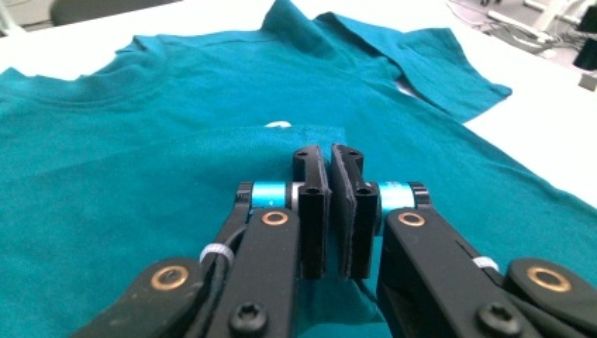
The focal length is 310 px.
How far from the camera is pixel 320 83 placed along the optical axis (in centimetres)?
27.7

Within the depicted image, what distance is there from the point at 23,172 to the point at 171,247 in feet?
0.34

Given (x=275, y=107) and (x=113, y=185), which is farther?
(x=275, y=107)

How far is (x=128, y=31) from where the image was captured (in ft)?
1.02

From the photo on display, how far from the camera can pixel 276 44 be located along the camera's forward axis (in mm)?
314

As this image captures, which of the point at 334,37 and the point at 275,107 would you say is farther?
the point at 334,37

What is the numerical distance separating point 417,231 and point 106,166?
18.3 cm

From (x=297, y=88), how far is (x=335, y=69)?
0.05 m

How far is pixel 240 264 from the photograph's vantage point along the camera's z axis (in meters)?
0.06

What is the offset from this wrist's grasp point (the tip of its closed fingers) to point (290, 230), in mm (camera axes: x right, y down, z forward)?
(-11, 6, -46)

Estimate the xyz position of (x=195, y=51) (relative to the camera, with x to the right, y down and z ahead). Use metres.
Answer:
(-0.095, -0.108, 0.280)

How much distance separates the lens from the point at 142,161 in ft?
0.59

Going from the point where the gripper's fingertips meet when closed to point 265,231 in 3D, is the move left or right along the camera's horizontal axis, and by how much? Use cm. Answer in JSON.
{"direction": "left", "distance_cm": 1.7}

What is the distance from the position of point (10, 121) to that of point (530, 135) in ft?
1.33

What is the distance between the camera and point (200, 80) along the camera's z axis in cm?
25.5

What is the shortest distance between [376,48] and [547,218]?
0.690 ft

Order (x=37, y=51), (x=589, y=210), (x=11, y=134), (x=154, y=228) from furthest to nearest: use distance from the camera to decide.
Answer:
(x=37, y=51), (x=589, y=210), (x=11, y=134), (x=154, y=228)

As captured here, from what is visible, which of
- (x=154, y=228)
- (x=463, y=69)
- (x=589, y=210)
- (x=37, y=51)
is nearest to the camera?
(x=154, y=228)

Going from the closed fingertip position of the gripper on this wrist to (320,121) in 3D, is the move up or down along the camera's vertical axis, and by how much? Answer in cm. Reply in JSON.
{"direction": "up", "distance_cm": 4.4}

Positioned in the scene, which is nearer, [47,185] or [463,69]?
[47,185]

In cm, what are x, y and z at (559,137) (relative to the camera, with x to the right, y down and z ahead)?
(24.7, -3.0, 28.6)

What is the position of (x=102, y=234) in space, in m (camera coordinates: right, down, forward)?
(-0.098, 0.033, 0.151)

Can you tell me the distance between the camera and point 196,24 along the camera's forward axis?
33.3 centimetres

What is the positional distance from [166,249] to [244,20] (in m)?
0.30

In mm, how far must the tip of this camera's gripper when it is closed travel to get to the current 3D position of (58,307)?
119

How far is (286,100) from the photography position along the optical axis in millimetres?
255

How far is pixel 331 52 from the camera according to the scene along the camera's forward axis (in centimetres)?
30.0
